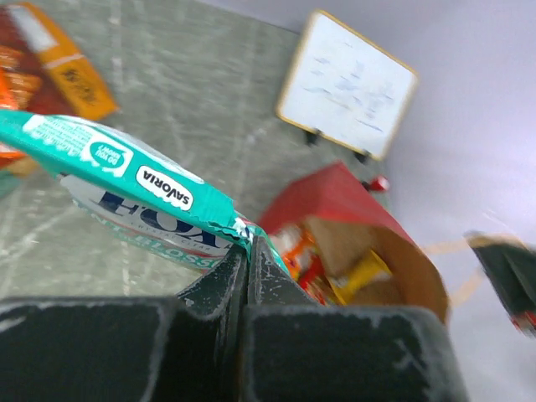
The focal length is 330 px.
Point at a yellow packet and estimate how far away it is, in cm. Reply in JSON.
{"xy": [371, 267], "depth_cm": 58.4}
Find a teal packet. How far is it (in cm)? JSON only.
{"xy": [161, 208], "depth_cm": 11.8}
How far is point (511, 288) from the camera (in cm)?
30.5
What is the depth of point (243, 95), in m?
0.63
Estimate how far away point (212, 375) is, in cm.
6.0
